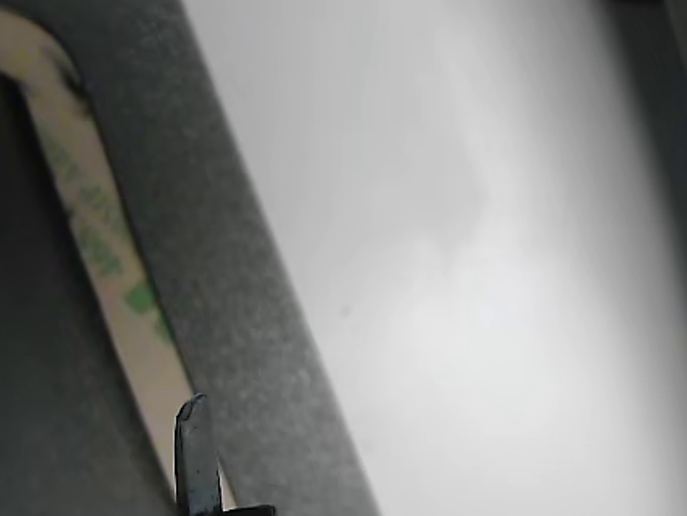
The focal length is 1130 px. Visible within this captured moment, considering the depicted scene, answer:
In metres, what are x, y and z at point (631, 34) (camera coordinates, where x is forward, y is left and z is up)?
(0.223, -0.060, 0.047)

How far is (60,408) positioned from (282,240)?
0.06m

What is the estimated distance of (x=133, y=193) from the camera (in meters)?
0.22

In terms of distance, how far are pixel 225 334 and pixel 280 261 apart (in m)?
0.02

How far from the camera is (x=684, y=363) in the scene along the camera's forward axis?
241 mm

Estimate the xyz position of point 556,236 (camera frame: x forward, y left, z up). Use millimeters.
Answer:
(231, -44, 5)

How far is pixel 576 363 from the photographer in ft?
0.78

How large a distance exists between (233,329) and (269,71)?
5.2 centimetres

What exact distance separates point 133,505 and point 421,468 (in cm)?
6.3

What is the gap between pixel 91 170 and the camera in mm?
203

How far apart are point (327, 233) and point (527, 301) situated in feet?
0.15

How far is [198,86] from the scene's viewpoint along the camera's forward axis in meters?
0.21

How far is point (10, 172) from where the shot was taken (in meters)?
0.21

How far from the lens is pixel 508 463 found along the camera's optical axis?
24.0cm

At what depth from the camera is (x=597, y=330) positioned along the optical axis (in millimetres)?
236

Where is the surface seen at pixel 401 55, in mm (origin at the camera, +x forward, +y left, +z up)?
(219, -11, 40)

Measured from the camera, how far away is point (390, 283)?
0.23m
